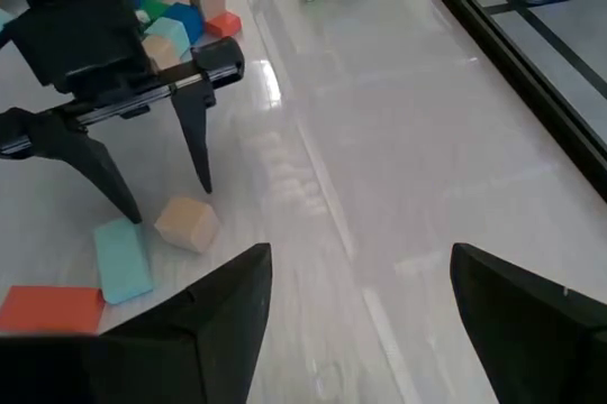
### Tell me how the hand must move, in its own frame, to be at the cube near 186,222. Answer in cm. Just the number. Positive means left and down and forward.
11.0, 5.2, 14.5

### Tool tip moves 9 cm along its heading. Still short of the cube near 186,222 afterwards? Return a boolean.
True

